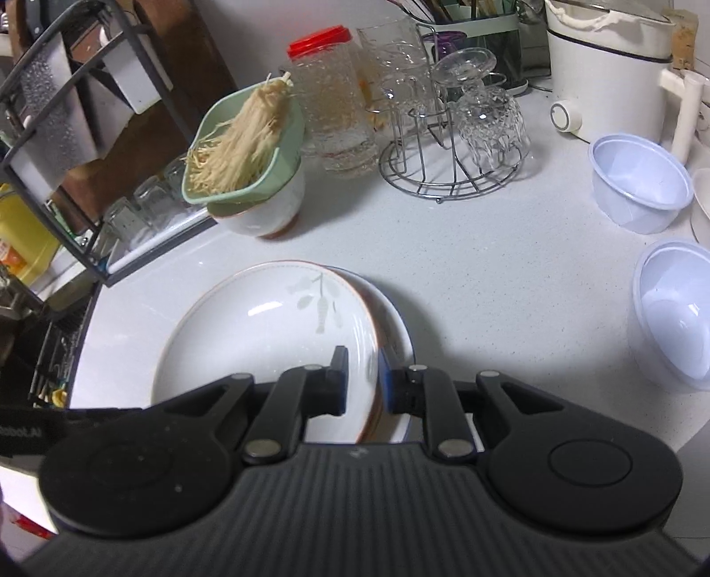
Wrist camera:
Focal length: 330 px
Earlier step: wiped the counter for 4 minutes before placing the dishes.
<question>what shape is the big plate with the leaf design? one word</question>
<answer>Round</answer>
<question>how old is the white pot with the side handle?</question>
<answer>Can't tell its age from the photo.</answer>
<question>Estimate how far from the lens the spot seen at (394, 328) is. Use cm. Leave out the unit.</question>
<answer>20.8</answer>
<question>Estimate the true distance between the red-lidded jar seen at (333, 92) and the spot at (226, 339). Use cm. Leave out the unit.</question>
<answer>28.1</answer>
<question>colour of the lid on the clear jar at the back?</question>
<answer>bright red</answer>
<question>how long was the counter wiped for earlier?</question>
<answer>It was wiped for 4 minutes.</answer>
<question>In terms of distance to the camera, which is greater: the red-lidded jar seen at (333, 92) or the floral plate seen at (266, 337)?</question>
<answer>red-lidded jar</answer>
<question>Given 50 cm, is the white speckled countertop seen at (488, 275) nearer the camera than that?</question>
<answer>yes</answer>
